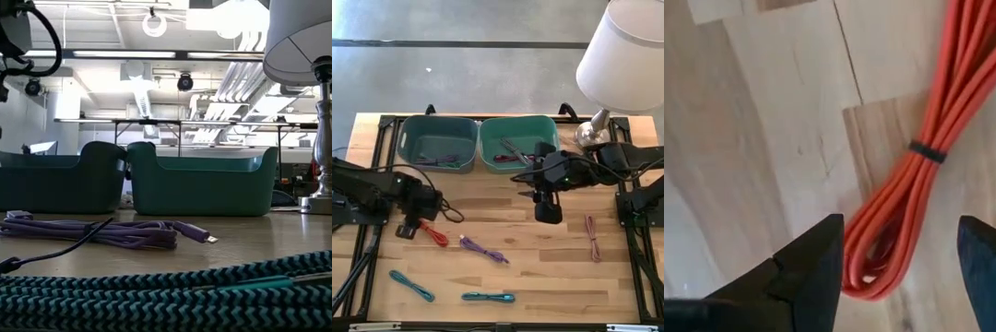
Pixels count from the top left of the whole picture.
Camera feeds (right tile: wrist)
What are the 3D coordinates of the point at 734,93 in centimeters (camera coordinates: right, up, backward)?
(-3.6, 2.7, -13.9)

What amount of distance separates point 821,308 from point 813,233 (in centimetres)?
2.1

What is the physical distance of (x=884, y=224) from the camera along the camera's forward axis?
13.6 cm

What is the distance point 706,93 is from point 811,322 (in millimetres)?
101

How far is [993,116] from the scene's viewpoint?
0.141m

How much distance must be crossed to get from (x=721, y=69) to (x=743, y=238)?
69 mm

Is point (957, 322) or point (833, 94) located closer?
point (833, 94)

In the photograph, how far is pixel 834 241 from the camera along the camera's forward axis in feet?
0.283

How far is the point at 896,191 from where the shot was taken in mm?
133

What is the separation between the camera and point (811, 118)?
0.141 meters

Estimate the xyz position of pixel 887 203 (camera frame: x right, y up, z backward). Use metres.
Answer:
(0.022, -0.015, -0.134)

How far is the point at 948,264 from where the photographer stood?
15.7 centimetres

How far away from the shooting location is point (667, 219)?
5.92 inches

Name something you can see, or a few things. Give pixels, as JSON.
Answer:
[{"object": "black tie", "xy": [927, 151]}]

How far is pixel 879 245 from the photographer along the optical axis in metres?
0.141

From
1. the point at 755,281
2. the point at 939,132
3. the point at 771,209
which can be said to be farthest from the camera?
the point at 771,209

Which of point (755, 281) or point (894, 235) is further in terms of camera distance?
point (894, 235)

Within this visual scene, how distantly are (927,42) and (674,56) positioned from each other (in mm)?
95
